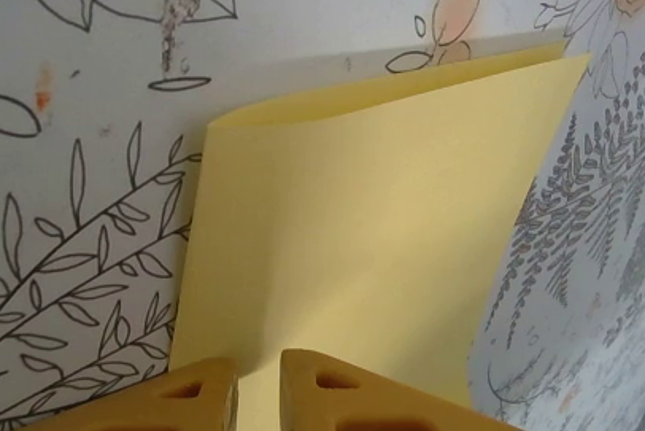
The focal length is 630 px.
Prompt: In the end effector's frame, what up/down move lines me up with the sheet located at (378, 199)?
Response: Move the gripper 2.1 centimetres up.

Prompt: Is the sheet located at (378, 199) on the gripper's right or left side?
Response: Right, I think.

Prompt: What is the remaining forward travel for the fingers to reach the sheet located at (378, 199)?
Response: It's 1.9 centimetres.

